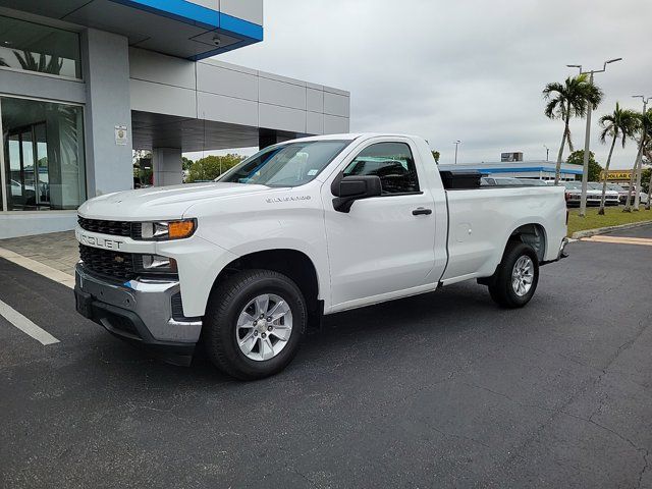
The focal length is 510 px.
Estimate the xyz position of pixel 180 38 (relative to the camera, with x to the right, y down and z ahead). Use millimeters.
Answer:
(-3846, -5465, 13523)

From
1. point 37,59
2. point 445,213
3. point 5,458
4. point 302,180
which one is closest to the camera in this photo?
point 5,458

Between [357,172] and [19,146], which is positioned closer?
[357,172]

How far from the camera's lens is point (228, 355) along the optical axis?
3744 mm

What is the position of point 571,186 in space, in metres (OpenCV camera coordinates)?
(16.60, -3.90, 34.59)

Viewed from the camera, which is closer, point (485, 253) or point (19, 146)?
point (485, 253)

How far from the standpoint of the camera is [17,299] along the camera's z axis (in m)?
6.46

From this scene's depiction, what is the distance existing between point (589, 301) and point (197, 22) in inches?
408

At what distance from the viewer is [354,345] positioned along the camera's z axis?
4.90m

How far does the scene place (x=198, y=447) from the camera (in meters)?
3.05

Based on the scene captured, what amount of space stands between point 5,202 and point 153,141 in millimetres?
13947

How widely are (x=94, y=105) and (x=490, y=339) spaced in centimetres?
1155

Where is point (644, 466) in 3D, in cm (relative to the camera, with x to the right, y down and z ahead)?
(182, 127, 292)

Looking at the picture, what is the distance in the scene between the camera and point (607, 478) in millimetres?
2795

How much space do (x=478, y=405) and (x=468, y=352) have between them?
3.73 feet

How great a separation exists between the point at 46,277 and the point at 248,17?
8.59 metres

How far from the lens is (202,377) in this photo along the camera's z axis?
4078 millimetres

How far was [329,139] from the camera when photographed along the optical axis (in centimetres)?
500

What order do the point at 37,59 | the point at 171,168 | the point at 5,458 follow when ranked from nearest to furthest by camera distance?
the point at 5,458 → the point at 37,59 → the point at 171,168

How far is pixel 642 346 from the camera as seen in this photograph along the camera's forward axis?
5027 mm

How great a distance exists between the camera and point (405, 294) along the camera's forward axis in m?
5.07

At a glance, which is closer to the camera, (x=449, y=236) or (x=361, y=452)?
(x=361, y=452)

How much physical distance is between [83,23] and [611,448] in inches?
532
